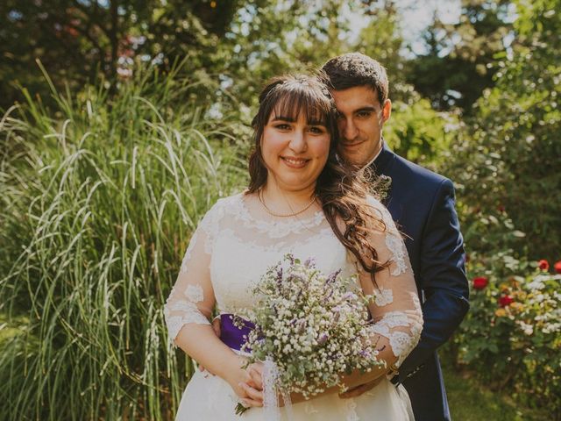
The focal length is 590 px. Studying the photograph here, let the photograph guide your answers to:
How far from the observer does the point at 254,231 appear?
229 centimetres

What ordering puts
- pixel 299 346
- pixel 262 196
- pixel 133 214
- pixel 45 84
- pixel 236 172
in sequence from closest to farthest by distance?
pixel 299 346 → pixel 262 196 → pixel 133 214 → pixel 236 172 → pixel 45 84

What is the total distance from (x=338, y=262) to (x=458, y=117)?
6.97m

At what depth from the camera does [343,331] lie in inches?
68.2

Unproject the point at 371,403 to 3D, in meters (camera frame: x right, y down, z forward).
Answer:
(0.34, 0.72, 2.19)

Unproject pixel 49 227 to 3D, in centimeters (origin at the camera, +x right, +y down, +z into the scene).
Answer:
(-140, 10, 359)

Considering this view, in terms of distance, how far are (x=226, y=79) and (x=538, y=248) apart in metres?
4.99

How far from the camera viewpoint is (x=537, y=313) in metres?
4.14

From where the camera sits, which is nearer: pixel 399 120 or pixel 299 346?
pixel 299 346

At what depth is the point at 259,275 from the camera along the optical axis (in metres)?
2.15

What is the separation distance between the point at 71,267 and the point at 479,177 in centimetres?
396

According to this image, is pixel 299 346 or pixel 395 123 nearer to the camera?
pixel 299 346

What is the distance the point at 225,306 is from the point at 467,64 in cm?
2230

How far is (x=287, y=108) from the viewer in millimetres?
2189

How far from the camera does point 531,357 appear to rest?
402 centimetres

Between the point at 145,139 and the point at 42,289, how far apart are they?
1.20m

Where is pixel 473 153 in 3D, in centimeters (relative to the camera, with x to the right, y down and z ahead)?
(198, -59, 608)

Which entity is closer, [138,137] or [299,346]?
[299,346]

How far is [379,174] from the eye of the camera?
261 cm

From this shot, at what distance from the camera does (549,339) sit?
158 inches

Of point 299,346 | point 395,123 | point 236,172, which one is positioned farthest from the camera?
point 395,123

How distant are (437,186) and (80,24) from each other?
912 centimetres

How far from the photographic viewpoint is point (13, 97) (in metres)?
9.84
